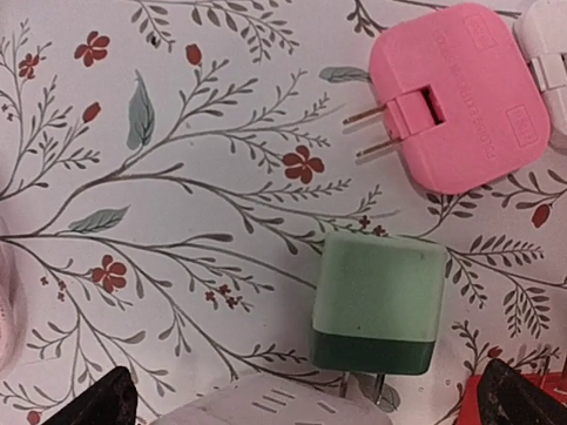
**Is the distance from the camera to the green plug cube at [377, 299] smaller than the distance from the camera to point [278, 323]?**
yes

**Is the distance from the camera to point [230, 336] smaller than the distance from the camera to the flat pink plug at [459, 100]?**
no

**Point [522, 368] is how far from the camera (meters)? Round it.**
0.14

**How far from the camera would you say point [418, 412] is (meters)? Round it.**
0.15

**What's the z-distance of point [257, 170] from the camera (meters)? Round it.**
0.15

